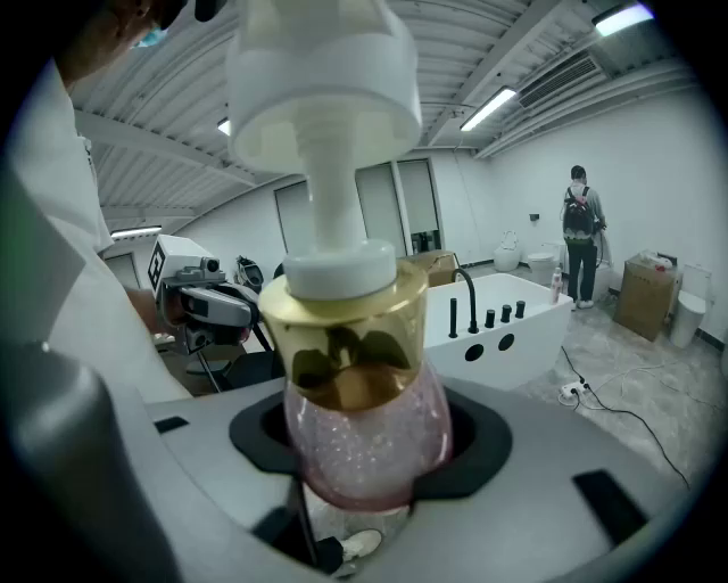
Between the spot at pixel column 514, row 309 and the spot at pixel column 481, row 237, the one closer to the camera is the spot at pixel column 514, row 309.
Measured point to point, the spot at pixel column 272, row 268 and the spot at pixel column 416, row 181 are 12 feet apart.
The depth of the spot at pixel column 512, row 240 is 9 feet.
